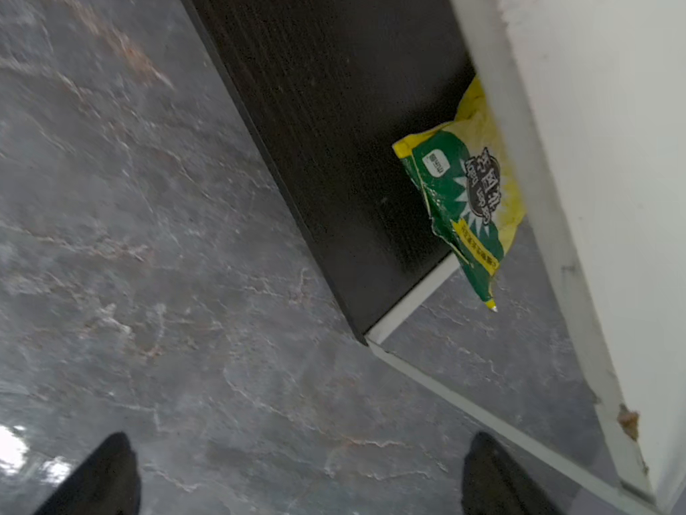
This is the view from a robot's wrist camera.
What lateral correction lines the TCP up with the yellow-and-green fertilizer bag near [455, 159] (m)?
right 0.094
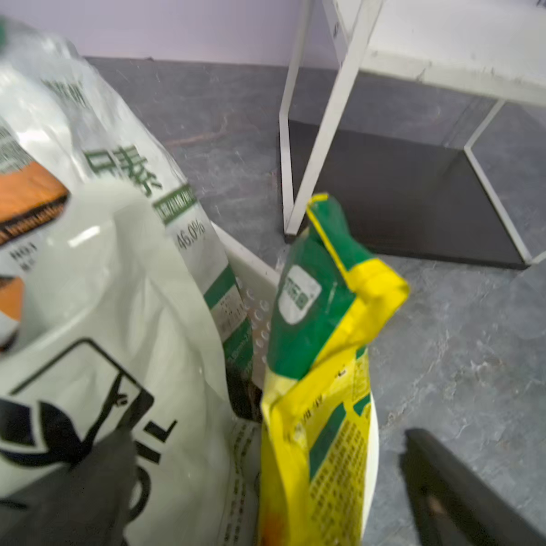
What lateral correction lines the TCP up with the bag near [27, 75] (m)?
left 0.075
